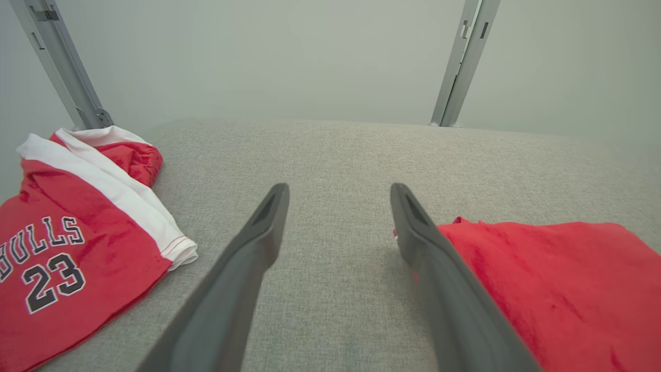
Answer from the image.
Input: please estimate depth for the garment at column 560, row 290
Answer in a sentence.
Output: The garment at column 560, row 290 has a depth from the camera of 15.9 cm.
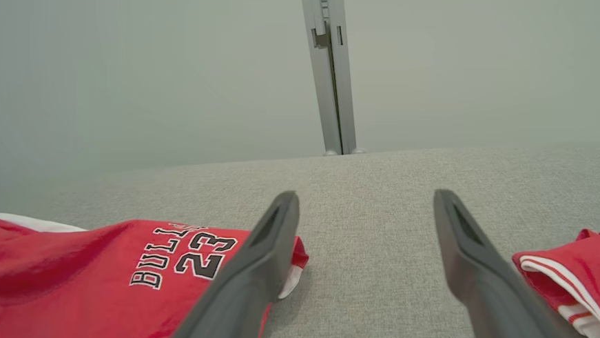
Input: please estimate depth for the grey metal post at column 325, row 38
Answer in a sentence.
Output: The grey metal post at column 325, row 38 has a depth from the camera of 67.3 cm.
